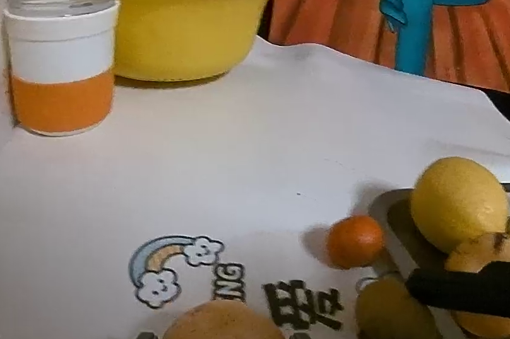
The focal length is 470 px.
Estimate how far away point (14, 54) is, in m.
0.278
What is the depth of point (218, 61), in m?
0.390
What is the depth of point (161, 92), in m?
0.388
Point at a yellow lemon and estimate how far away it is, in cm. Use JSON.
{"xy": [458, 204], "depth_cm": 21.8}
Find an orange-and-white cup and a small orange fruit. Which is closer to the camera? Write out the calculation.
Orange-and-white cup: pixel (60, 72), depth: about 28.5 cm
Small orange fruit: pixel (354, 241), depth: about 22.0 cm
Depths: 22.0 < 28.5
Closer: small orange fruit
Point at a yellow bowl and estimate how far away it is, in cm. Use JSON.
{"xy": [187, 37], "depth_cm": 34.8}
